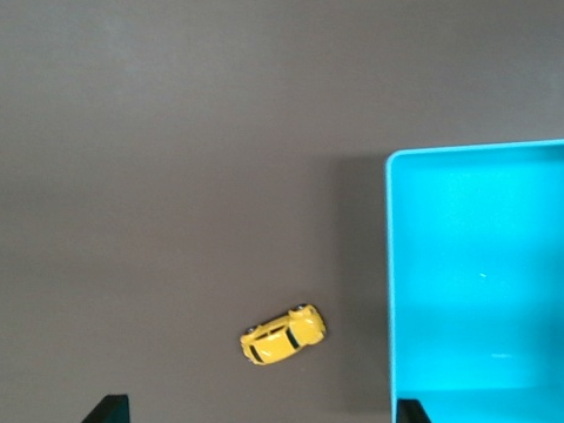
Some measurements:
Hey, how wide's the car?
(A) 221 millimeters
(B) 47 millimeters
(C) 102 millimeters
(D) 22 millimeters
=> (B)
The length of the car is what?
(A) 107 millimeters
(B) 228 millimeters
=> (A)
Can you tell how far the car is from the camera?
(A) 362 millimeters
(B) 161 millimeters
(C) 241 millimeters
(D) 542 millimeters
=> (D)
